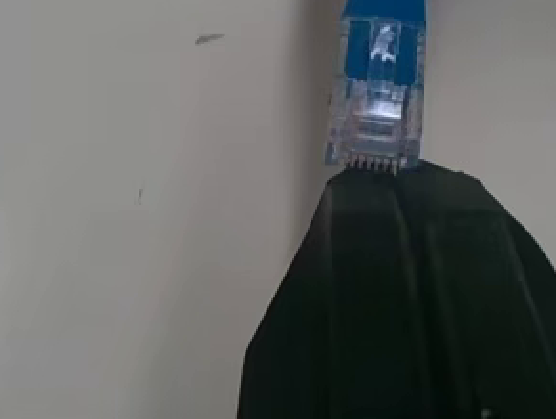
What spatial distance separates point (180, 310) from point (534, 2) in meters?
0.112

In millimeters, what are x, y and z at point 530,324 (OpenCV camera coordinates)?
(21, 10, 64)

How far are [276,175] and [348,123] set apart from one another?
7.1 centimetres

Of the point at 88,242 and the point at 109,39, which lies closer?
the point at 88,242

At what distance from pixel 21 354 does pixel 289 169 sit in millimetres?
64

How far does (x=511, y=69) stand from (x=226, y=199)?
0.237ft

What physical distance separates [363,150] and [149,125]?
0.306ft

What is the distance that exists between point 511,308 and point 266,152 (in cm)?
10.7

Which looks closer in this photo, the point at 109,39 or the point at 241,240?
the point at 241,240

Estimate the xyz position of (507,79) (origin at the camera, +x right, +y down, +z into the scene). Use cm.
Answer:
(5.3, -3.0, 17.0)

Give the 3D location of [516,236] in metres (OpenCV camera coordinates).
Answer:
(0.023, 0.003, 0.073)

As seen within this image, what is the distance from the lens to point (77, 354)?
0.149 m

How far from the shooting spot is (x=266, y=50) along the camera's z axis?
7.15 inches

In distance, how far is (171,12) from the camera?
0.192 m

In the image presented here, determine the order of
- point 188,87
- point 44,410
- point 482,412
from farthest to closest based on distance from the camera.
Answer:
point 188,87 > point 44,410 > point 482,412

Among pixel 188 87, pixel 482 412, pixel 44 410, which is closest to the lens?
pixel 482 412

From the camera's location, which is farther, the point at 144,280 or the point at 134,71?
the point at 134,71

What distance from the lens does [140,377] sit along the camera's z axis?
5.72 inches

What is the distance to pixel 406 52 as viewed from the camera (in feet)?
0.321

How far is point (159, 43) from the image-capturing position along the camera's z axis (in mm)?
187

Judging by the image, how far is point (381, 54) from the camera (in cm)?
9.7

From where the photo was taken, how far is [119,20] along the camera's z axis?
19.2 cm

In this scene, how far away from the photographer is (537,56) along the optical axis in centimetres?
17.2
